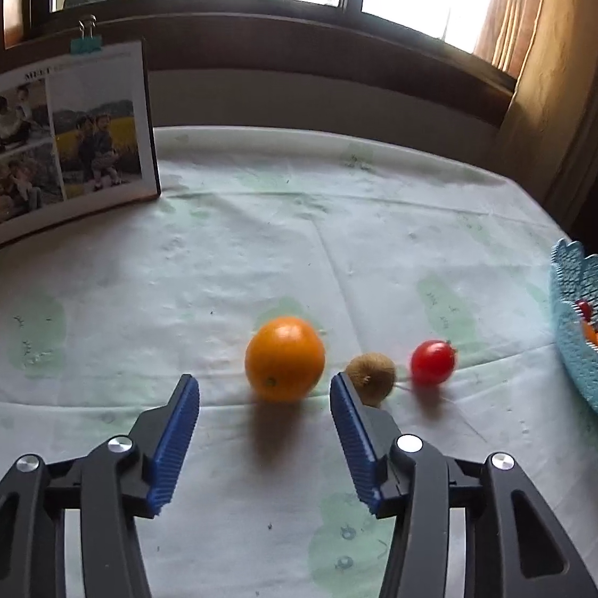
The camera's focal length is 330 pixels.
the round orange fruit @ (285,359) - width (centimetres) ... 4
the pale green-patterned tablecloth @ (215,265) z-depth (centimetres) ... 21
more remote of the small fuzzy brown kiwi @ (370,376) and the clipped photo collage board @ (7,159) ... clipped photo collage board
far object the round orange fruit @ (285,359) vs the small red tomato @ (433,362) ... small red tomato
